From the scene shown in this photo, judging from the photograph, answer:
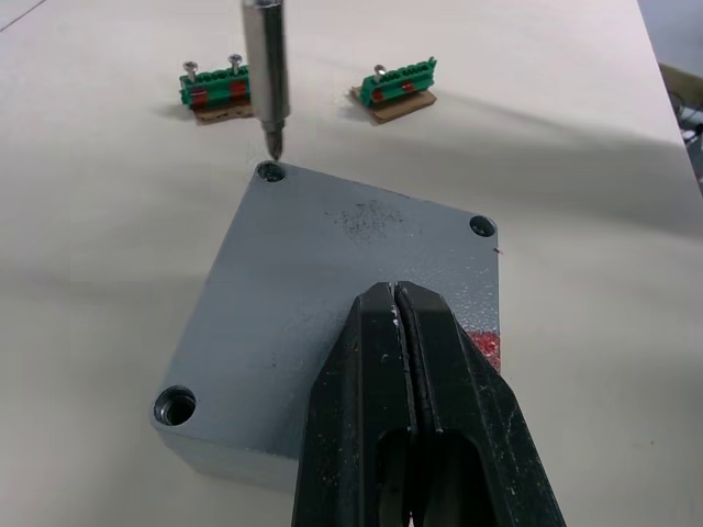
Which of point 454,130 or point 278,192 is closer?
point 278,192

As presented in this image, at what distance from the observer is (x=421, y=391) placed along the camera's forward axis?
0.064m

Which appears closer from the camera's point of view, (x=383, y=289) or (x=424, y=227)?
(x=383, y=289)

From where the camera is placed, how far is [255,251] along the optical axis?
0.110 metres

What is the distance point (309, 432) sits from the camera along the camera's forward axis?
0.200 feet

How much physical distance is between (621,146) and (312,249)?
0.825ft

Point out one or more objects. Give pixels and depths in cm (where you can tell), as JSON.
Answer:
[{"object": "lid", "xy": [297, 286], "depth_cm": 10.7}, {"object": "electric screwdriver", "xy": [264, 66]}]

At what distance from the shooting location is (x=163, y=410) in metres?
0.087

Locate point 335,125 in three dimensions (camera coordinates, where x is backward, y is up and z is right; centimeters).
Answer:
(-22.4, 7.2, -0.8)

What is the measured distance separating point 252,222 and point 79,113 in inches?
5.45

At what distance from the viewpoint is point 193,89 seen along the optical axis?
0.197m

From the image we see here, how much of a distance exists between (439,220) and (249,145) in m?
0.118

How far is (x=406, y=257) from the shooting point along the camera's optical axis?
11.7cm

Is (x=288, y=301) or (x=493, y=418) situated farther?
(x=288, y=301)

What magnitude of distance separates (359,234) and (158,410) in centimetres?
6.5

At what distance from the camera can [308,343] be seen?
0.324 feet

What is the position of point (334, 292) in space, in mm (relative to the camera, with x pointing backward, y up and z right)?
(-107, -7, -4)

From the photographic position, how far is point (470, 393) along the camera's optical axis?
6.3 centimetres
